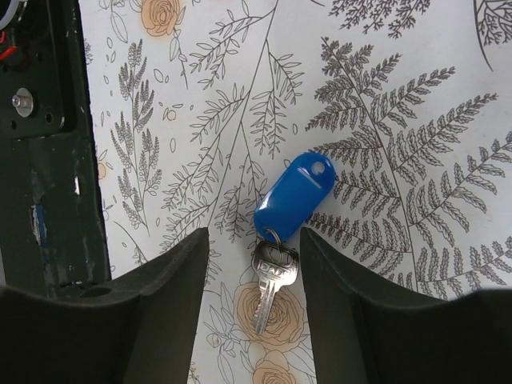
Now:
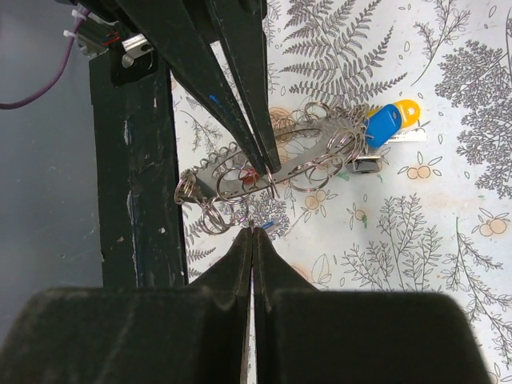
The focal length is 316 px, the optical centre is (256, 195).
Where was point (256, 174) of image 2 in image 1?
moved
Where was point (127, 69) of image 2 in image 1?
[27, 119]
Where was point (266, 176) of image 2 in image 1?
moved
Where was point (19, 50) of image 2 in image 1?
out of view
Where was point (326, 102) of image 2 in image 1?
hidden
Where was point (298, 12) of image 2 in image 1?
[340, 101]
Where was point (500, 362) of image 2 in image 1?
out of view
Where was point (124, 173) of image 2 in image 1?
[40, 284]
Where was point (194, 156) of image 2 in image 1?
hidden
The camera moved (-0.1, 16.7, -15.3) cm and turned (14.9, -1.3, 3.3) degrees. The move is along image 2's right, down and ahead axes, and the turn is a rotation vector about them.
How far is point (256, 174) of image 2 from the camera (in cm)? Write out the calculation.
Same point in image 1: it moved, so can't triangulate
Depth by eye ≈ 17.1 cm
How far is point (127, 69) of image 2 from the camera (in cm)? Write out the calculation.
Same point in image 1: (27, 119)
Lens distortion: small
Without the rotation = (27, 119) rotated by (-14.9, 1.3, -3.3) degrees = (41, 216)
Parallax in y = 216 − 69 = 147 px
Pixels from centre = 216 − 195 = 21 px
Depth = (focal length × move down − pixels from centre × move ahead) / parallax = (316 × 16.7 − 21 × (-15.3)) / 147 = (5277.2 − (-321.3)) / 147 = 5598.5 / 147 = 38.1 cm
